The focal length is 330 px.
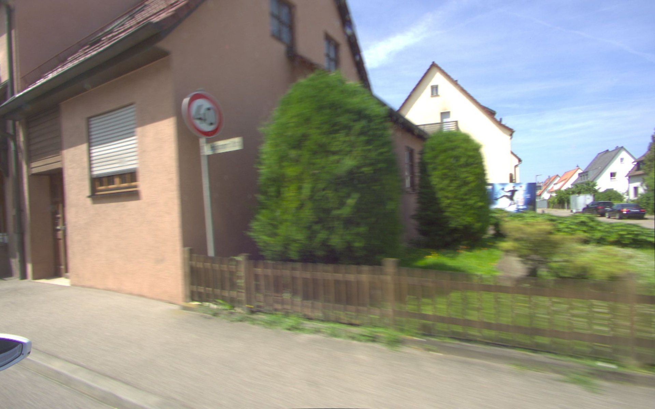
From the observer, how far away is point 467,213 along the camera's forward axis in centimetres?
771

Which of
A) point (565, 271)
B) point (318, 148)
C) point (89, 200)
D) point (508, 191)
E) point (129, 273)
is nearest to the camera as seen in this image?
point (318, 148)

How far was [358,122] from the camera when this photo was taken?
4275 millimetres

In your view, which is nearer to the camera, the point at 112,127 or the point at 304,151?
the point at 304,151

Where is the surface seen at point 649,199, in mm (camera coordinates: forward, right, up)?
(31101, 29875, 989)

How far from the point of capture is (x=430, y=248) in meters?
8.67

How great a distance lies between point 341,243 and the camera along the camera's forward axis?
13.6 ft

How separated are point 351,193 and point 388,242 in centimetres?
88

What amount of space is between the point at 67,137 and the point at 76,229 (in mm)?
1666

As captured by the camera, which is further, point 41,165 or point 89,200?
point 41,165

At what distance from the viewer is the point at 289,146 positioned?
4.23 meters

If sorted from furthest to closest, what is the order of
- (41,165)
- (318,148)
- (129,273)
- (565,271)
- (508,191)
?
(508,191) > (41,165) > (129,273) > (565,271) > (318,148)

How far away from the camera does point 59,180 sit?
7.27m

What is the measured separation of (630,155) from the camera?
2151 inches

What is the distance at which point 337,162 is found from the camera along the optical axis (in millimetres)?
4133

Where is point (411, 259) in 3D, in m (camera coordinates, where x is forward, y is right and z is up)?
(7.08, 1.76, -0.99)

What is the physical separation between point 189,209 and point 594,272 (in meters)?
5.70

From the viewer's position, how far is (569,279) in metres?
4.85

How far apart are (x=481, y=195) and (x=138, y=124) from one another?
711cm

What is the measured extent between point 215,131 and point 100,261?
319 centimetres

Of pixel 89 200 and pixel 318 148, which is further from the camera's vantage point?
pixel 89 200

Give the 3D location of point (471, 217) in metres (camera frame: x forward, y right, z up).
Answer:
(7.70, 3.31, -0.16)

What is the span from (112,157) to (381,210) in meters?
4.50
